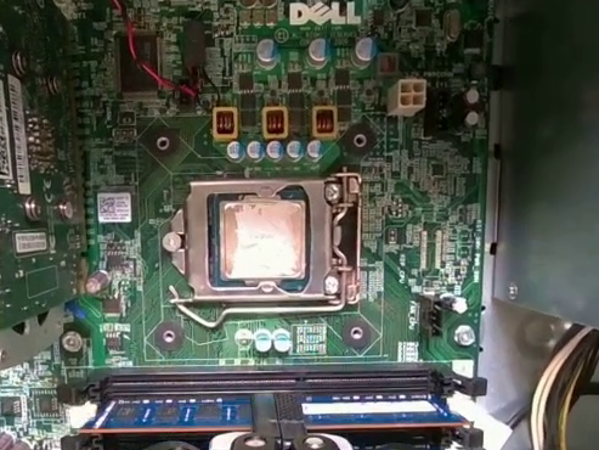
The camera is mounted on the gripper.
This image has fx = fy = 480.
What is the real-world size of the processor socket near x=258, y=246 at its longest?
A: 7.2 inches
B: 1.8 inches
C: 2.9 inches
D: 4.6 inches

C

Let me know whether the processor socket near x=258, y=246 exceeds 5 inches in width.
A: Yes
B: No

B

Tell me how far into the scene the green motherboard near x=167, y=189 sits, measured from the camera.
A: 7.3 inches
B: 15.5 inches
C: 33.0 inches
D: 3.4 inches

A

